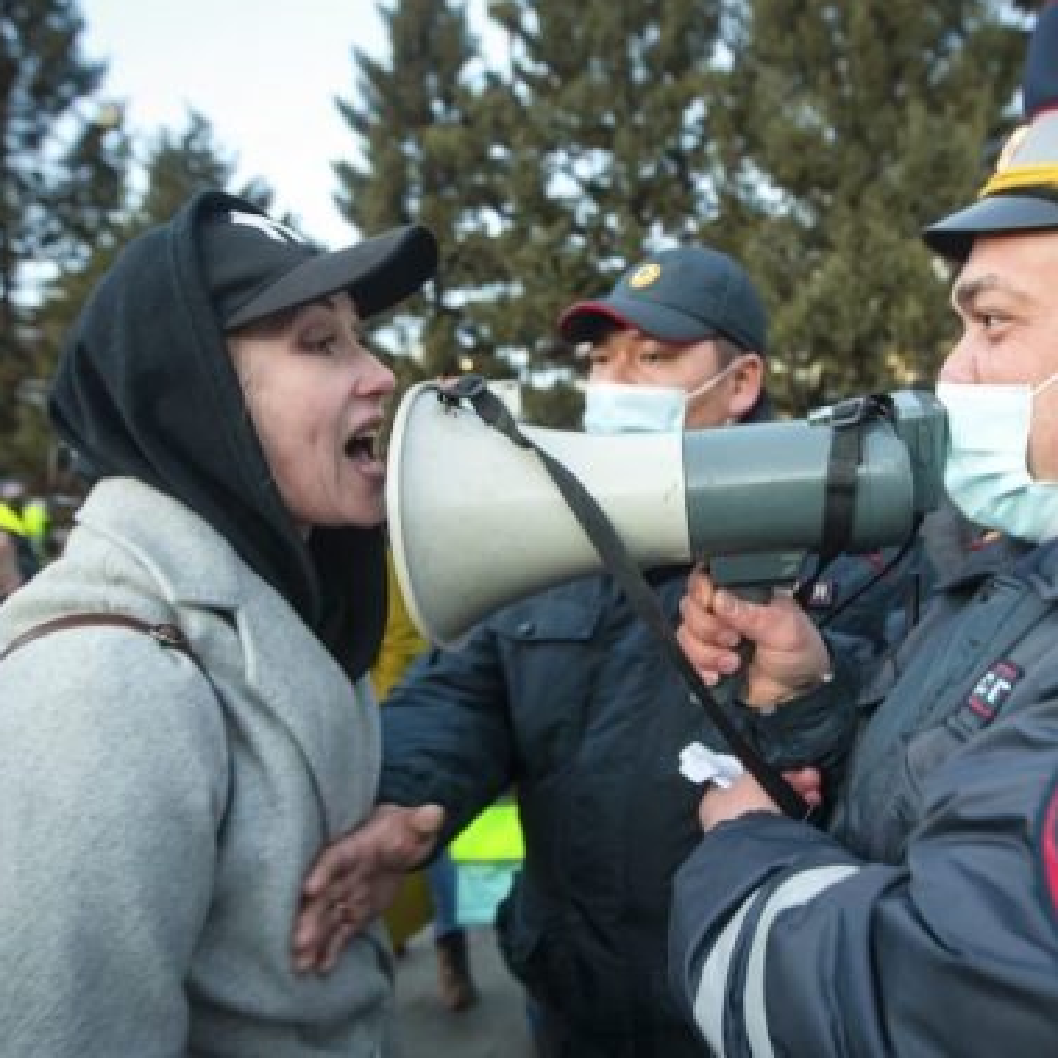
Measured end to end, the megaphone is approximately 13 inches.
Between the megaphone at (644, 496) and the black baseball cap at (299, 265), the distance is 10 inches.
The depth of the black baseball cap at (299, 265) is 28 inches.
